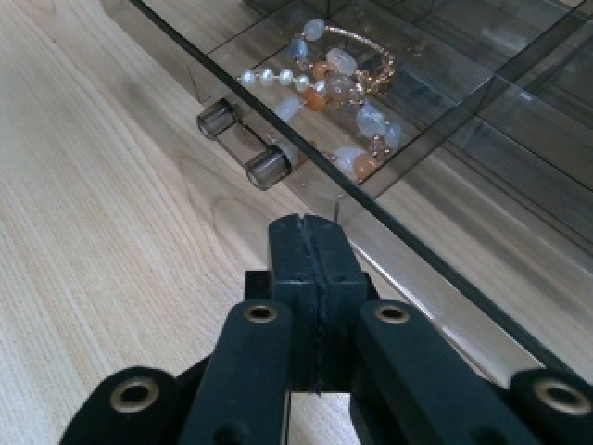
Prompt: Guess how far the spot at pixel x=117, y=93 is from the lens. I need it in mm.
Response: 192 mm

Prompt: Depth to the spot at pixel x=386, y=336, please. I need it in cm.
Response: 6.5 cm

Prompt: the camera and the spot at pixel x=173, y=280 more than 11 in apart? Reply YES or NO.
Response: NO

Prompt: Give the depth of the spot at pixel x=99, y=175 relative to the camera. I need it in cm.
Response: 16.7 cm

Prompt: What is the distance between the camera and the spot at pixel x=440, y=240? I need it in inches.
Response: 6.2 in

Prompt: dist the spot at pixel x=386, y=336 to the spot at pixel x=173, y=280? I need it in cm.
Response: 9.9 cm

